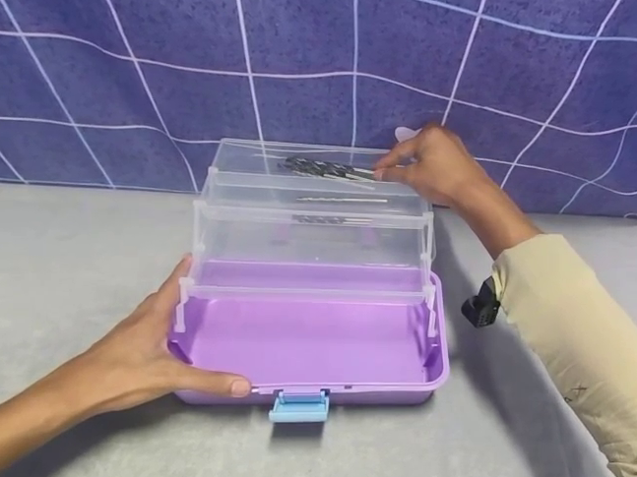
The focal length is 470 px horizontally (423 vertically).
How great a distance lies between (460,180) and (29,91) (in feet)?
1.491

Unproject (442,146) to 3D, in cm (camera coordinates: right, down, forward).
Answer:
(12.1, -10.1, 45.7)

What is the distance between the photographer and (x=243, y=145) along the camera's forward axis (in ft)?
1.923

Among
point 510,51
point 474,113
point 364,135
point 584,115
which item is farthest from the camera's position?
point 364,135

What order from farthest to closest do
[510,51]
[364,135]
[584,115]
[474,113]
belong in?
[364,135] → [474,113] → [584,115] → [510,51]

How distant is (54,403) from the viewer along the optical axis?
15.14 inches

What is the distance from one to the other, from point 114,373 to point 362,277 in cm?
24.9

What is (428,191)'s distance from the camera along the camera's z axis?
18.43 inches

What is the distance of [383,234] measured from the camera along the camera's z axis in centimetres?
60.9

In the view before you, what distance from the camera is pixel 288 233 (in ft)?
2.023

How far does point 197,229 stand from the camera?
0.506 meters

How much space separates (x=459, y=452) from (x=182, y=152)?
1.623 feet

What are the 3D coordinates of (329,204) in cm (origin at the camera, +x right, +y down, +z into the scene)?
(1.3, -4.0, 51.8)

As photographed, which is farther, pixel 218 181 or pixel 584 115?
pixel 218 181

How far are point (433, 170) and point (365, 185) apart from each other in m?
0.104

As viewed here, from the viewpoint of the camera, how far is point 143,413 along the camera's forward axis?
1.540ft

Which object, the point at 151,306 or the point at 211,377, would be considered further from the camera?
the point at 151,306

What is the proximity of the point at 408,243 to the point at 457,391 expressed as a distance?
22.4 cm

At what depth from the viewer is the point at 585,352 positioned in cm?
30.3

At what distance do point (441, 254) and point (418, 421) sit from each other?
243 millimetres

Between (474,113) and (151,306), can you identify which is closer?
(151,306)

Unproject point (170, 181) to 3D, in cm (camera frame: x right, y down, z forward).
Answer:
(-19.0, -8.2, 69.1)

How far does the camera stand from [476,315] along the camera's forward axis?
16.04 inches
